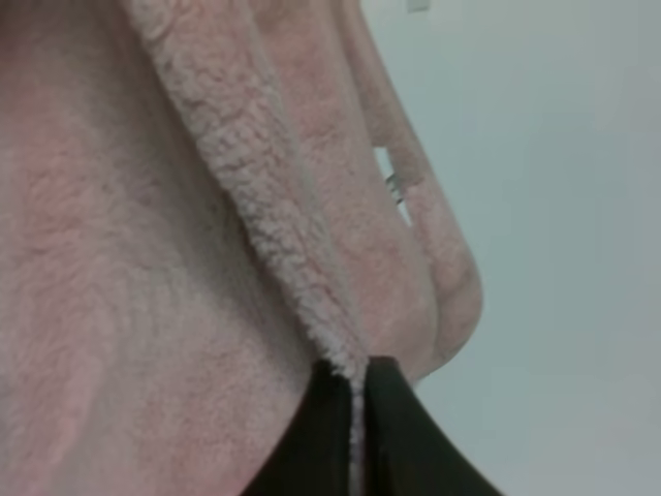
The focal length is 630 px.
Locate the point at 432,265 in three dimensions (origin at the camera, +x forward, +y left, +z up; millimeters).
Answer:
(229, -36, -5)

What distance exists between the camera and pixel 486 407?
0.247 m

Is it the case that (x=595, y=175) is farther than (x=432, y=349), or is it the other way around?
(x=595, y=175)

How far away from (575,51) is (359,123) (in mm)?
97

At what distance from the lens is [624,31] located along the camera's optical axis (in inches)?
10.06

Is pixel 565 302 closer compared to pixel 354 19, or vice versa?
pixel 354 19

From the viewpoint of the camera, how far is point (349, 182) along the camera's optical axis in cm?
21.9

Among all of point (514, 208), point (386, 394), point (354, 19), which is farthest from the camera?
point (514, 208)

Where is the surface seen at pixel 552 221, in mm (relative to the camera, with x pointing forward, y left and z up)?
(251, -87, 11)

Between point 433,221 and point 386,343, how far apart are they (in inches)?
1.90

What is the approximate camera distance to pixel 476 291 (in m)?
0.235

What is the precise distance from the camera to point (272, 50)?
0.212 metres

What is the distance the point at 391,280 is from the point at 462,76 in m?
0.082

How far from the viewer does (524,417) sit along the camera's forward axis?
0.252 m

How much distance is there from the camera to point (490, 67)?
0.240 meters

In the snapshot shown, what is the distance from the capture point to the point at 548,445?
10.05 inches

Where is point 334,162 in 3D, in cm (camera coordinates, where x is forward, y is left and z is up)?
(21.8, -0.1, 3.0)

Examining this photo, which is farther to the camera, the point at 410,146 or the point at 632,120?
the point at 632,120

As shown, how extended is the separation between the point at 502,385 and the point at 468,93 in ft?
0.374

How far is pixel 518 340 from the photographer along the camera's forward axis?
0.819ft

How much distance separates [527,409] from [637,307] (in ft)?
0.211

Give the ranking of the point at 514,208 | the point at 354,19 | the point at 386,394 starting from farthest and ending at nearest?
the point at 514,208 > the point at 354,19 > the point at 386,394

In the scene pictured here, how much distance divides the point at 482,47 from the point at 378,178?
6.7 centimetres
